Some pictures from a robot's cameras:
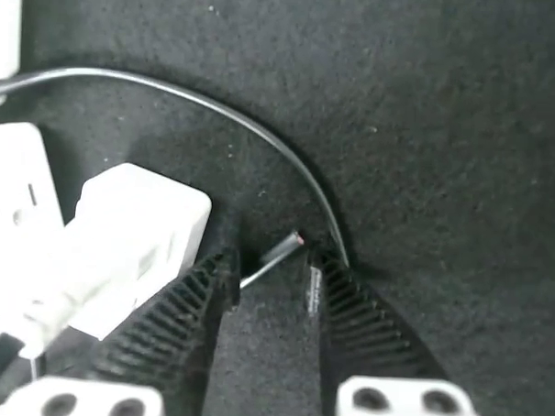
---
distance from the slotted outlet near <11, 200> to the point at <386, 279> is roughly 10.4 centimeters
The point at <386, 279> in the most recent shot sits 11.7 centimeters from the camera.
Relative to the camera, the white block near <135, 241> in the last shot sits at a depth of 10.1 centimeters.
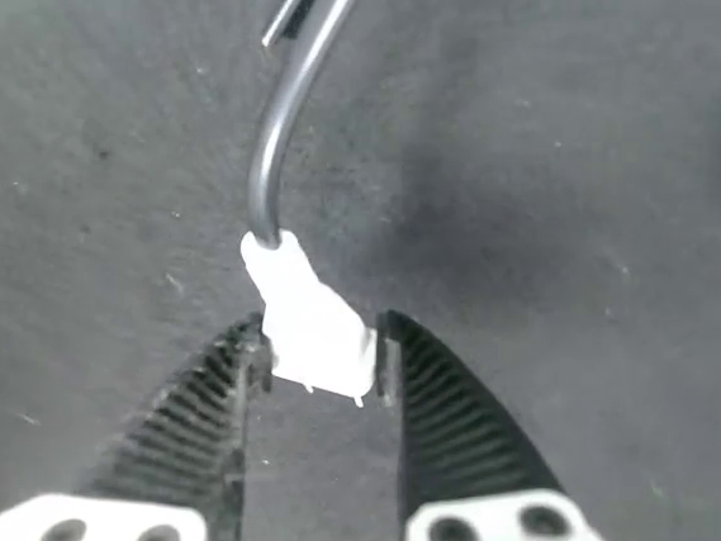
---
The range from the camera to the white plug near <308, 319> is 12.1 centimeters.
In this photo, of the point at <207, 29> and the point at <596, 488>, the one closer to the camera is the point at <207, 29>.
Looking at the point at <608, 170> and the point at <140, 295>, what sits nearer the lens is the point at <608, 170>.
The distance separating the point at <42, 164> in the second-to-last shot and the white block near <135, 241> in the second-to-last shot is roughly 4.0 centimeters.
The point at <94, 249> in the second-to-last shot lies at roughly 9.6 centimeters from the camera.
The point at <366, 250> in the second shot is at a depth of 14.5 centimeters.
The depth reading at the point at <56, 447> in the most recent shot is 20.7 centimeters.
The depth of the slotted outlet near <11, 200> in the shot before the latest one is 11.1 centimeters.
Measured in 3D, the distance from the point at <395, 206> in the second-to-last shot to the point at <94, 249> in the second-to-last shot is 7.5 centimeters.
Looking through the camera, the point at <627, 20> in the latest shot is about 10.9 centimeters away.
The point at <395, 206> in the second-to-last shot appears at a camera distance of 10.8 centimeters.
